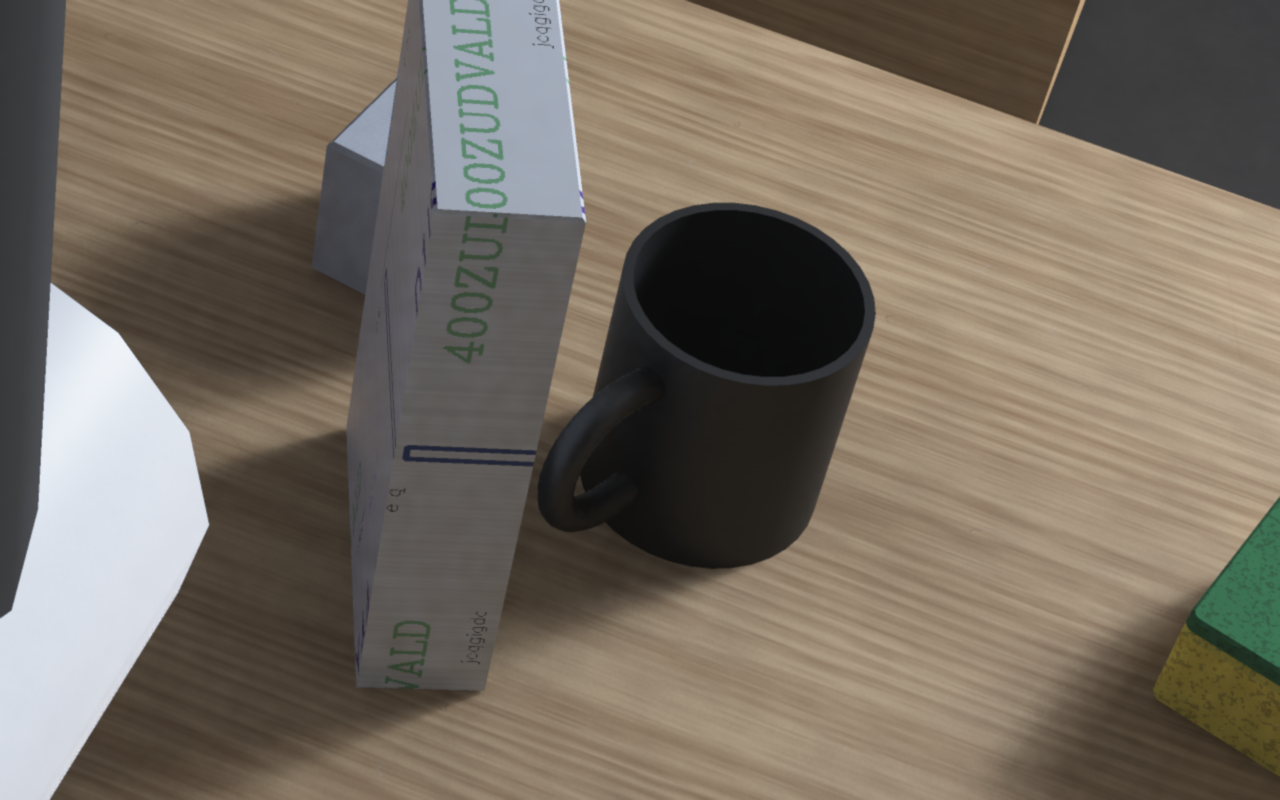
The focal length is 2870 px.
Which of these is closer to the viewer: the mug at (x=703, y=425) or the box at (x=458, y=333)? the box
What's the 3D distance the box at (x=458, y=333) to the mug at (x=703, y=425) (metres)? 0.122 m
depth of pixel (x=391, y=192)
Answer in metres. 0.728 m
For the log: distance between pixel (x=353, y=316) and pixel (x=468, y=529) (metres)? 0.155 m
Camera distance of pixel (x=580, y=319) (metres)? 0.870 m
